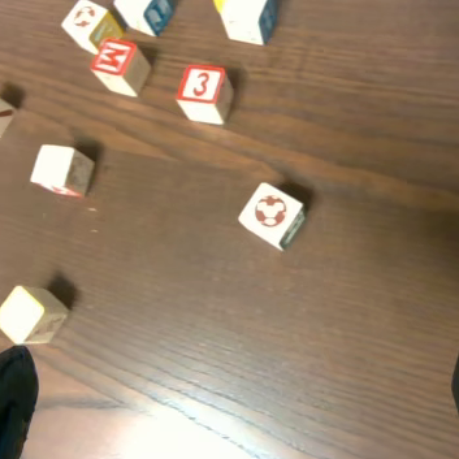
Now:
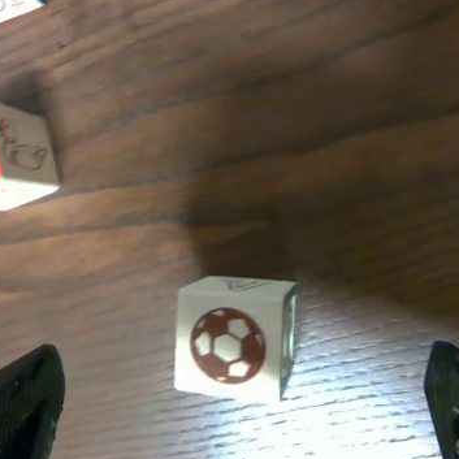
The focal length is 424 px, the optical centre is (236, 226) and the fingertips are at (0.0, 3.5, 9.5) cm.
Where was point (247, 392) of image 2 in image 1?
[268, 231]
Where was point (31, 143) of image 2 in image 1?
[226, 98]
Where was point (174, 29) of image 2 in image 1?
[315, 87]
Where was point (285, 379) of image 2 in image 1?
[285, 240]
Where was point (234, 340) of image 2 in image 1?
[274, 210]
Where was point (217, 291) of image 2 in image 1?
[277, 190]
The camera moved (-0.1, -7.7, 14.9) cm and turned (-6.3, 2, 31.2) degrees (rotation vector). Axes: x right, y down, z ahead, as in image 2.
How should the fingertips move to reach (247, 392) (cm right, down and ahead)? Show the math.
In image 1: (268, 231)
Lens distortion: small
With the camera's turn undone = (268, 231) rotated by (6.3, -2, -31.2) degrees = (240, 173)
Shift in y = 173 − 392 = -219 px
Pixels from centre = 173 − 226 = -53 px
Depth = (focal length × move down − pixels from centre × move ahead) ÷ shift = (424 × (-7.7) − (-53) × 14.9) ÷ (-219) = (-3264.8 − (-789.7)) ÷ (-219) = -2475.1 ÷ (-219) = 11.3 cm
Right of the camera = (x − centre x) × depth ÷ focal length = (247 − 236) × 11.3 ÷ 424 = 0.3 cm
Down from the camera = (y − centre y) × depth ÷ focal length = (392 − 226) × 11.3 ÷ 424 = 4.4 cm
From the fingertips = (right, down, depth) − fingertips = (0.3, 4.4, 11.3) − (0.0, 3.5, 9.5) = (0.3, 0.9, 1.8) cm
Would the fingertips close on that exact spot? maybe
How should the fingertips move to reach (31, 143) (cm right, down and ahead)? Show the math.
In image 1: (226, 98)
Lens distortion: small
With the camera's turn undone = (226, 98) rotated by (6.3, -2, -31.2) degrees = (131, 76)
Shift in x = 131 − 31 = 100 px
Pixels from centre = 131 − 236 = -105 px
Depth = (focal length × move right − pixels from centre × move ahead) ÷ shift = (424 × (-0.1) − (-105) × 14.9) ÷ 100 = (-42.4 − (-1564.5)) ÷ 100 = 1522.1 ÷ 100 = 15.2 cm
Right of the camera = (x − centre x) × depth ÷ focal length = (31 − 236) × 15.2 ÷ 424 = -7.3 cm
Down from the camera = (y − centre y) × depth ÷ focal length = (143 − 226) × 15.2 ÷ 424 = -3.0 cm
From the fingertips = (right, down, depth) − fingertips = (-7.3, -3.0, 15.2) − (0.0, 3.5, 9.5) = (-7.3, -6.5, 5.7) cm
Would the fingertips close on that exact spot? no
